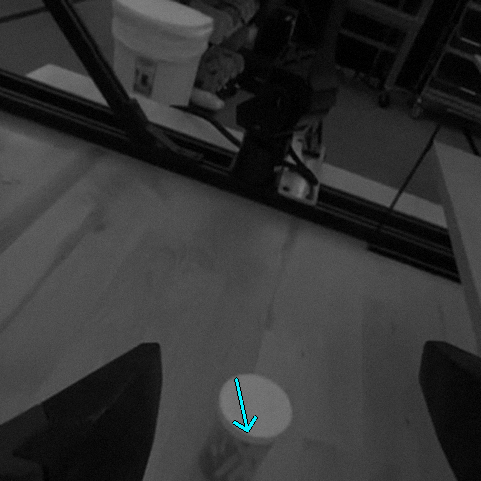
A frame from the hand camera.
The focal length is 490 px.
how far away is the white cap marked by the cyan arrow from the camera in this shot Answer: about 27.6cm
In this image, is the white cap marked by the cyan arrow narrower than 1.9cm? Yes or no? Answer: no
